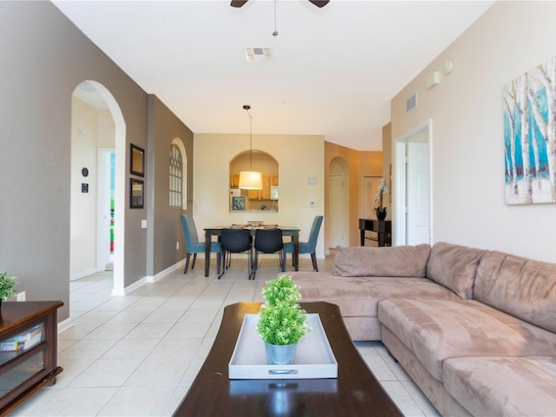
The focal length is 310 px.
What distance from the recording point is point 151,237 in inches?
179

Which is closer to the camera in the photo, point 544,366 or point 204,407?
point 204,407

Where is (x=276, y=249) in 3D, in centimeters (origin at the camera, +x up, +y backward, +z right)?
(-64, -497, -2)

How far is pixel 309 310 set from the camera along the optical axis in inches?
75.4

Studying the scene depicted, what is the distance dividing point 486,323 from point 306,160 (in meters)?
5.38

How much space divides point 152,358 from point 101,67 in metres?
2.89

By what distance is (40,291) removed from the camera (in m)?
2.46

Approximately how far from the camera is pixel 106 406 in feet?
5.47

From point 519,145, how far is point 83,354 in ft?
11.2

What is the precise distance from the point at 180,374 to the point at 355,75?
11.8 feet

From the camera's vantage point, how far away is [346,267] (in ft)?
9.44

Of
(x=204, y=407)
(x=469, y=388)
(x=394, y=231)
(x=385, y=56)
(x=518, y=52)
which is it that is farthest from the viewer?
(x=394, y=231)

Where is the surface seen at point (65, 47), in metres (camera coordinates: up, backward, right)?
(1.37, -2.71, -1.82)

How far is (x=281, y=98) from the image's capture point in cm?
458

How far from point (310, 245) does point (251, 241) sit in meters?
1.00

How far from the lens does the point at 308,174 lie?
22.1ft

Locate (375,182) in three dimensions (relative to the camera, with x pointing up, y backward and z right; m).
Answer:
(0.69, -8.37, 2.61)

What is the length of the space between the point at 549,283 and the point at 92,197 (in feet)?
18.8

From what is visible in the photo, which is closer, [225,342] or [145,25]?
[225,342]

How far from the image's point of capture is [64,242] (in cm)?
274

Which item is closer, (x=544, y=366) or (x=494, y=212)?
(x=544, y=366)

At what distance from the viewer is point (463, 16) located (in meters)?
2.63

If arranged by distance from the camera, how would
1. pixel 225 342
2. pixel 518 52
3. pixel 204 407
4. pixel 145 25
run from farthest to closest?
pixel 145 25
pixel 518 52
pixel 225 342
pixel 204 407
